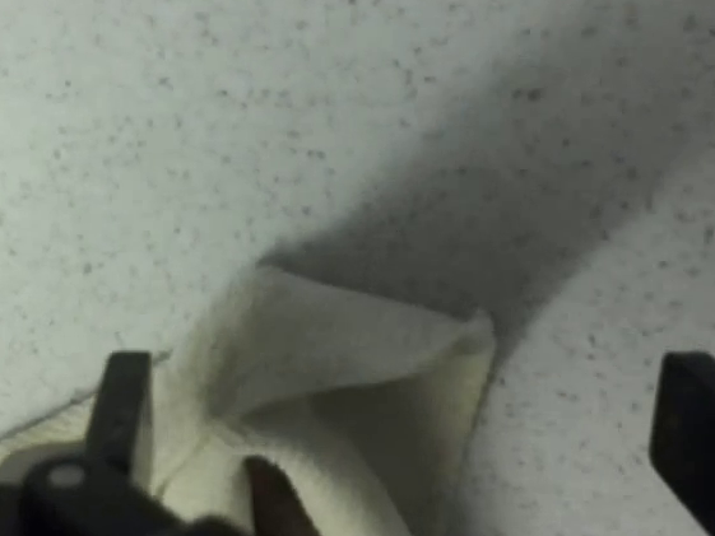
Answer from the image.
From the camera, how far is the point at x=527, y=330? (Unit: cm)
20cm
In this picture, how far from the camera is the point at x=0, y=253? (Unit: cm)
20cm
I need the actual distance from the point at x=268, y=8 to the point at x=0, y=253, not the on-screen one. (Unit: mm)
83mm
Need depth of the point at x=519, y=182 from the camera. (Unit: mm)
188mm
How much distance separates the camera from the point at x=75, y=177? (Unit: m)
0.19m
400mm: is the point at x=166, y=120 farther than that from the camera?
no
